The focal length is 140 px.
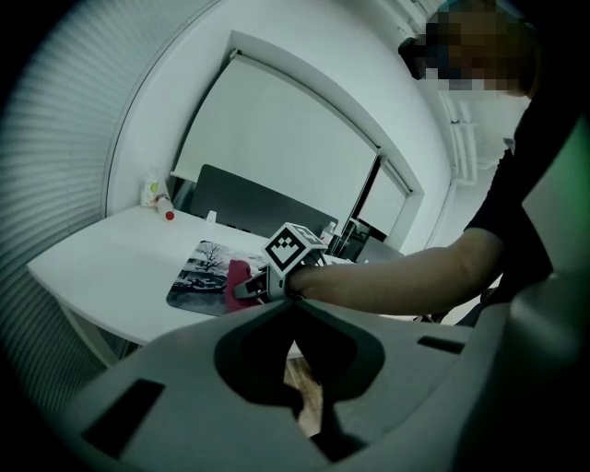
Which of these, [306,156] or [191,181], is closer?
[191,181]

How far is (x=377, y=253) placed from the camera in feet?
3.770

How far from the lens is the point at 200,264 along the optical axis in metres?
0.338

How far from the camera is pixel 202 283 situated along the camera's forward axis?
28.3cm

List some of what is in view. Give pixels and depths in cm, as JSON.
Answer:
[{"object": "red cloth", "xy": [238, 279], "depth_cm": 27.4}]

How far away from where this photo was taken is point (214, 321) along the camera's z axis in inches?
2.59

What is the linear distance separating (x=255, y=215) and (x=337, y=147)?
30.14 inches

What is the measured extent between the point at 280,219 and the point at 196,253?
444mm

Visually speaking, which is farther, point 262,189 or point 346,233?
point 346,233

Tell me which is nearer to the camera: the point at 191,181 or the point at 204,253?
the point at 204,253

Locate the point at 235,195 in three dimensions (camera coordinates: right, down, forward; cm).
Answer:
(-27.3, -17.7, 60.7)

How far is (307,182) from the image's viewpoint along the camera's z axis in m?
0.906

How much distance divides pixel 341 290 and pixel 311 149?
2.995 ft

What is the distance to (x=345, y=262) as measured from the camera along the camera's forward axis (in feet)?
3.233

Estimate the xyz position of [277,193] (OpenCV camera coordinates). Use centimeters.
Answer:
(-8.6, -20.1, 66.5)

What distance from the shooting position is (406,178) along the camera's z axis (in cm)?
124.4

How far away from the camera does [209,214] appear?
0.593 m

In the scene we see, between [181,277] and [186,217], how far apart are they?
15.83 inches
